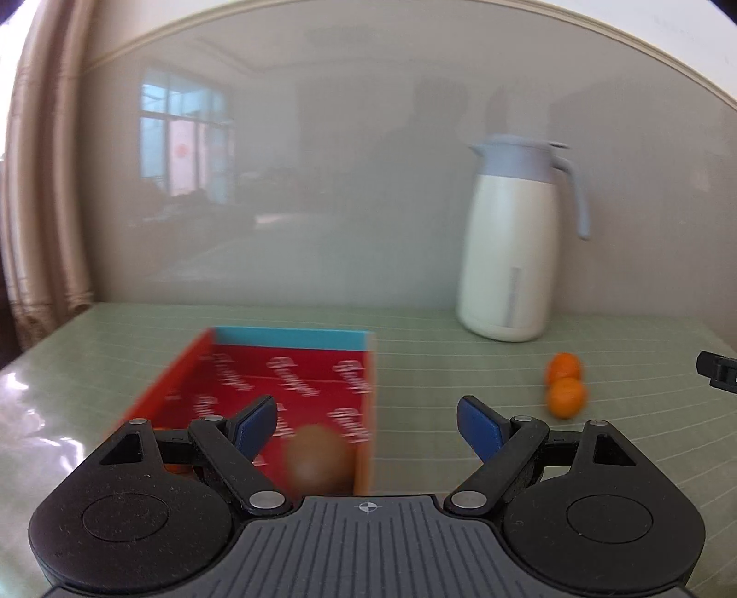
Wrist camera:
Of the two, the surface at (x=235, y=393) and the surface at (x=431, y=232), the farther is the surface at (x=431, y=232).
From the lens, the surface at (x=225, y=203) is about five hundred thirteen millimetres away.
The camera is separated from the surface at (x=511, y=461) by seventy-four millimetres.
The estimated depth of the surface at (x=403, y=190) from the camera is four hundred eighty-nine millimetres.
The distance separating the surface at (x=431, y=232) and the surface at (x=511, y=461) is roughly four hundred seventy millimetres.
